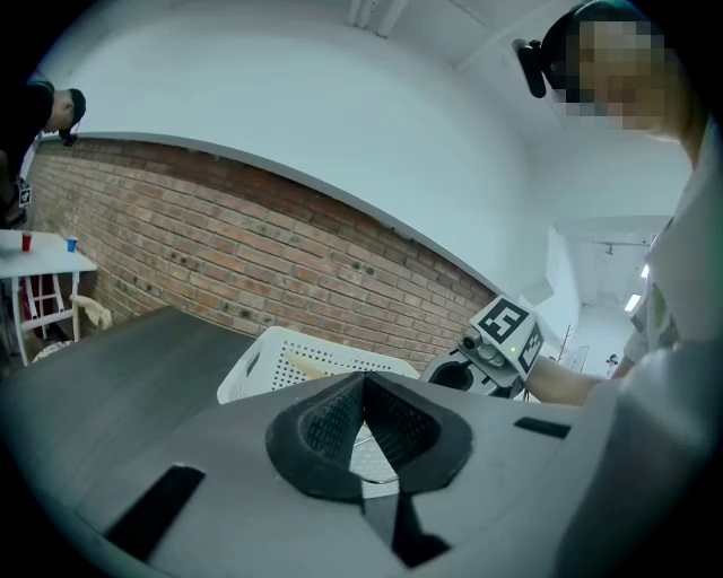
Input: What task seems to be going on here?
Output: Someone seems to be using hand-held grippers to handle things at a table.
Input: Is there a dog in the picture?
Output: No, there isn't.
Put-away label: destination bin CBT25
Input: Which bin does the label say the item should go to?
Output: CBT25
Input: What's the camera's distance to pixel <377, 269>? Reply in plain English.
Output: It's about 80.2 cm away.
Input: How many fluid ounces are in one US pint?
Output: 16 fluid ounces
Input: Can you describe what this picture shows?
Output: A fisheye view from a gripper over a grey table shows a white perforated basket, a second hand-held device with printed markers, a brick and white wall, and people wearing head-mounted gear.
